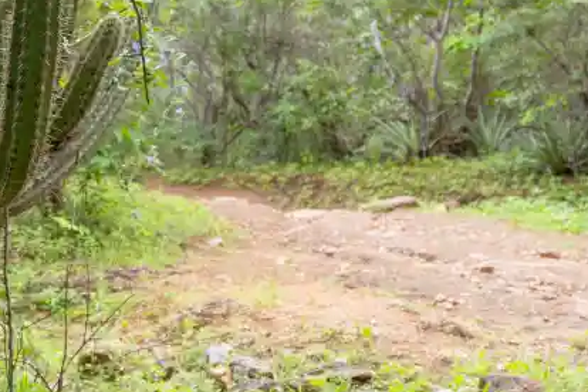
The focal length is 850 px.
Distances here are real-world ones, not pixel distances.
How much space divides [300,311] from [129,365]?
1370mm

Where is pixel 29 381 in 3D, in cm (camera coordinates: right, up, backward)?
(-88, -62, -280)

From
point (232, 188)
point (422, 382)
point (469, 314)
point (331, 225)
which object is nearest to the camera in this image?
point (422, 382)

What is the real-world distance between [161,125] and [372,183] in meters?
3.29

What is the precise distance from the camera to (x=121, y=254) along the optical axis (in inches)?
254

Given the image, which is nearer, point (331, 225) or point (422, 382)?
point (422, 382)

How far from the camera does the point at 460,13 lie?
500 inches

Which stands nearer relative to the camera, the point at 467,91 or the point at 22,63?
the point at 22,63

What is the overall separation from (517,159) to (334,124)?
13.0 feet

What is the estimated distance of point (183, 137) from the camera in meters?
14.9

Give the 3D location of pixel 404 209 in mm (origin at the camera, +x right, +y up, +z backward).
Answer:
(1173, -123, -9945)

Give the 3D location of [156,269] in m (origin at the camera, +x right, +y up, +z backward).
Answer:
(-1.00, -0.53, -6.23)

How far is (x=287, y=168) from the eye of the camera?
1374 centimetres

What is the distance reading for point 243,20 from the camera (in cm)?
1434

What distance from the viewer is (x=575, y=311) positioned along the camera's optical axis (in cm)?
533

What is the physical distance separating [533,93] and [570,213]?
3.16 metres

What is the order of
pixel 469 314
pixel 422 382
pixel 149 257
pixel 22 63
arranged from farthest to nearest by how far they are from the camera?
pixel 149 257 → pixel 469 314 → pixel 422 382 → pixel 22 63

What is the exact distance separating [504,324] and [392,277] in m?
1.39

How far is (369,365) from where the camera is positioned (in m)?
4.03

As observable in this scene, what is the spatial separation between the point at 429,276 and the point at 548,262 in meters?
0.97

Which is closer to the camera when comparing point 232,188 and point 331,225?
point 331,225

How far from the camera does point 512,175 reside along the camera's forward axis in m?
10.9

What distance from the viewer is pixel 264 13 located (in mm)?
14377
